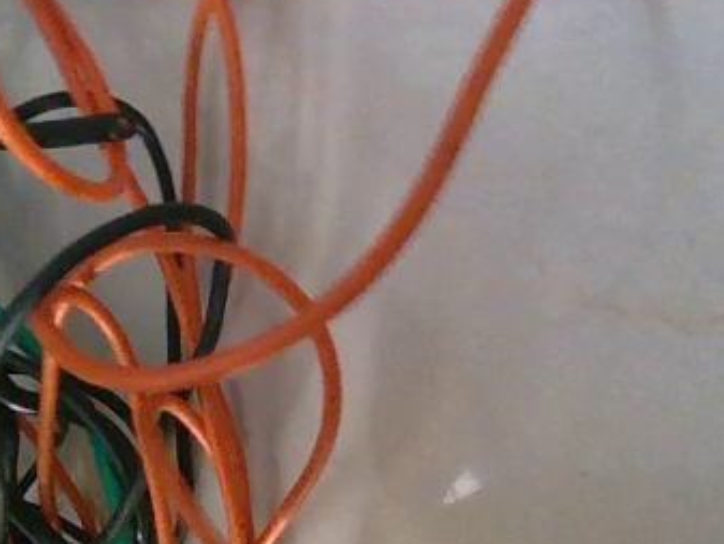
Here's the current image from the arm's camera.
* **distance camera to the point at (x=630, y=312):** 79mm
* **the point at (x=215, y=22) depth value:** 106mm
* **the point at (x=209, y=497) depth estimate:** 106mm
* **closer to viewer the point at (x=243, y=61) vs the point at (x=536, y=117):** the point at (x=536, y=117)
* **the point at (x=488, y=407) distance from lens:** 86mm
* **the point at (x=722, y=310) z distance from camera:** 75mm
